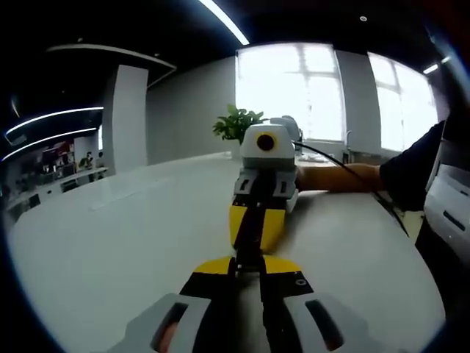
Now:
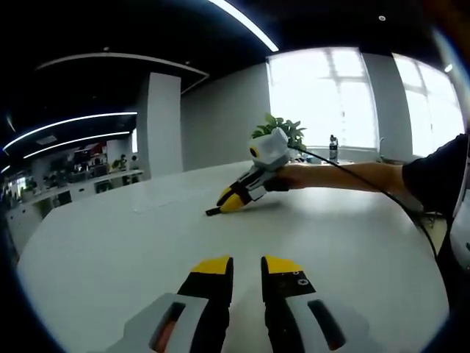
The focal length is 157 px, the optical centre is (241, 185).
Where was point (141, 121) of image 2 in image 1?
[107, 116]
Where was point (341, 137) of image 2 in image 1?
[306, 130]
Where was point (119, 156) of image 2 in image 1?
[85, 154]
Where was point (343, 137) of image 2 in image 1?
[309, 130]
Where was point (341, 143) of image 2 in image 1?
[306, 135]
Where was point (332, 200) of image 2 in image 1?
hidden
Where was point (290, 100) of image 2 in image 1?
[256, 93]
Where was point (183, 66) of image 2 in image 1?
[151, 58]
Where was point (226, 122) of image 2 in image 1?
[191, 115]
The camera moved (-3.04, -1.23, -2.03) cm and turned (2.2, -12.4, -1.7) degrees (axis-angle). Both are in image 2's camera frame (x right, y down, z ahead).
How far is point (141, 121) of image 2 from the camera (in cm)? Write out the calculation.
In image 1: (107, 116)
Lens distortion: too large to triangulate
Depth: about 264.1 cm
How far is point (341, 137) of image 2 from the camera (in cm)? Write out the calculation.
In image 1: (306, 130)
Lens distortion: too large to triangulate
Depth: about 200.8 cm
